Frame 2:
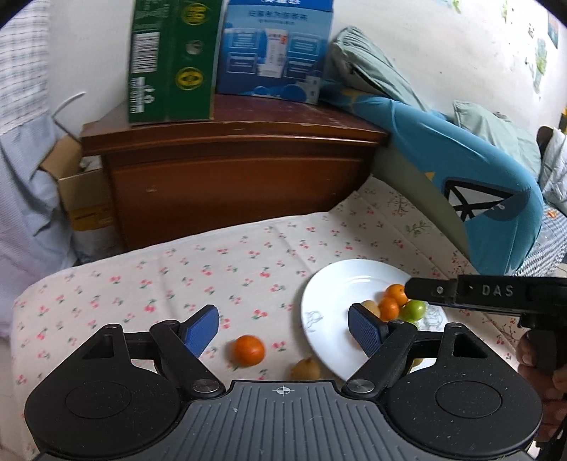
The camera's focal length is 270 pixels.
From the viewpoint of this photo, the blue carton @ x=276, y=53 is 471 mm away.
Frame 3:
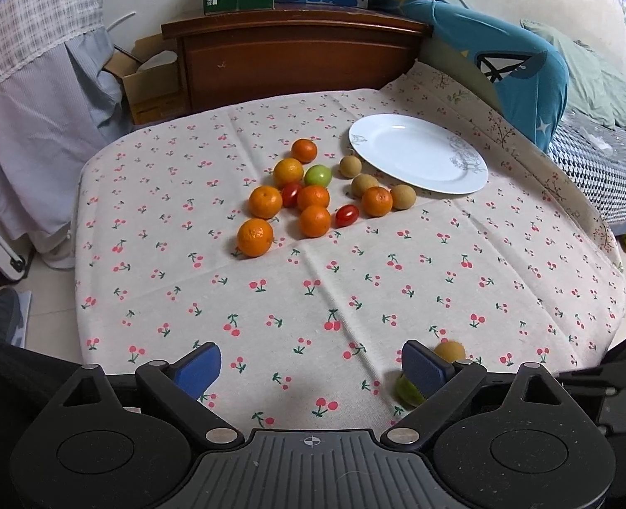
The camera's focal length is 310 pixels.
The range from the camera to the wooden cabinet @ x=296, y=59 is 487 mm.
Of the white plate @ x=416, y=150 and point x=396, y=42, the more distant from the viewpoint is point x=396, y=42.
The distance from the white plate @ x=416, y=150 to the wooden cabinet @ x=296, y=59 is 283 mm.
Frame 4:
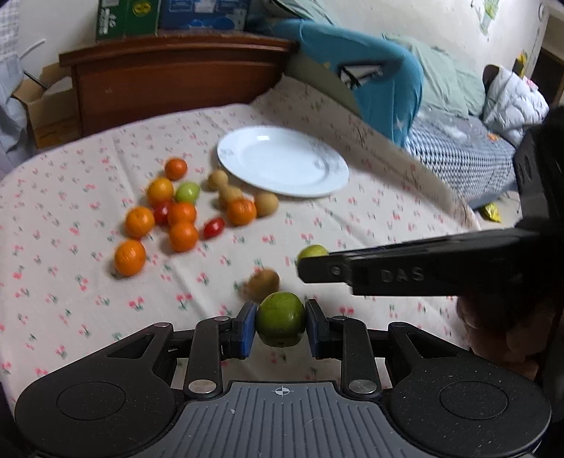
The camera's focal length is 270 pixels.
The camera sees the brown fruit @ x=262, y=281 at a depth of 234 mm.
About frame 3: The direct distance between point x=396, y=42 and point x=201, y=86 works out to 384 mm.
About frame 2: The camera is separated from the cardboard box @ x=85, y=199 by 417 mm.
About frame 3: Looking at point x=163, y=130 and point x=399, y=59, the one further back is point x=399, y=59.
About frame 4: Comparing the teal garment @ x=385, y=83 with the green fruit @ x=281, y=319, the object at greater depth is the teal garment.
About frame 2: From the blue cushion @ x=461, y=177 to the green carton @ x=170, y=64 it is 416 mm.
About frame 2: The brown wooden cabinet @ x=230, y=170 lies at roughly 383 mm from the camera.
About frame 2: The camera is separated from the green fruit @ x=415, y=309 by 300 mm.
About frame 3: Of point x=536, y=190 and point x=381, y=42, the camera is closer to point x=536, y=190.
